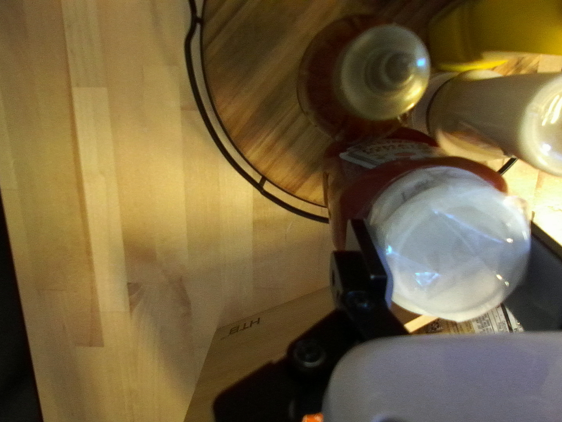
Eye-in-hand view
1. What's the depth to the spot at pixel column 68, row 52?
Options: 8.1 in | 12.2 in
12.2 in
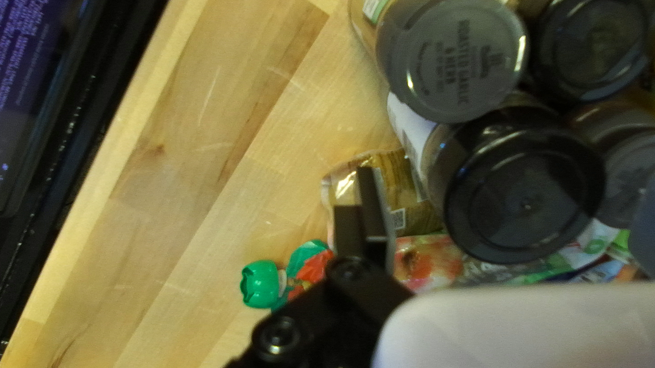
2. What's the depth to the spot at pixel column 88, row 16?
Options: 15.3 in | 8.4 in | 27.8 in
8.4 in
